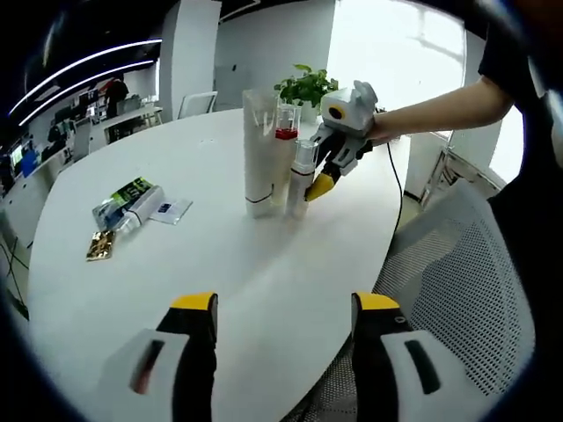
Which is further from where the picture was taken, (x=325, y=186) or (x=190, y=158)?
(x=190, y=158)

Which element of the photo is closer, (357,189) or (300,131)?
(357,189)

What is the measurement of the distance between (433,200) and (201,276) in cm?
223.5

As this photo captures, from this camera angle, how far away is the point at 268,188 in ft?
0.908

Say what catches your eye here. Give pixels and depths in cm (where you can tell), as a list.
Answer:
- white round table (220, 264): 21.8 cm
- mesh chair (457, 290)
- tall white tube (258, 154): 22.8 cm
- potted plant (308, 88): 79.3 cm
- clear cap (306, 153)
- green-labelled tube (127, 204): 27.3 cm

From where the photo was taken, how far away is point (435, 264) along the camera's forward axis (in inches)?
7.19

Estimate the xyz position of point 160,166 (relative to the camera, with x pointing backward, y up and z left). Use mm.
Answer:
(-408, 118, 334)

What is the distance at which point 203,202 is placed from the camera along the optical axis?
30.9cm

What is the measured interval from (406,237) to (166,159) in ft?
2.014

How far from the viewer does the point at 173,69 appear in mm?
1661

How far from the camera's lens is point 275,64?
2235 millimetres

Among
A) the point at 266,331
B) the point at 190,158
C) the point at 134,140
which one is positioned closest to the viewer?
the point at 266,331

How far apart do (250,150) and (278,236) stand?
0.126 m

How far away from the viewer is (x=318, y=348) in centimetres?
14.7

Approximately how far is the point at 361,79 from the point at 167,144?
2.360 metres

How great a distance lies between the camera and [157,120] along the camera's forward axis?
1921 mm

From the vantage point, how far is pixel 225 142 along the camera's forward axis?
561 millimetres

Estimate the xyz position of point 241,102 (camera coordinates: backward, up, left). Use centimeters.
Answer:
(-292.3, 198.0, 79.6)
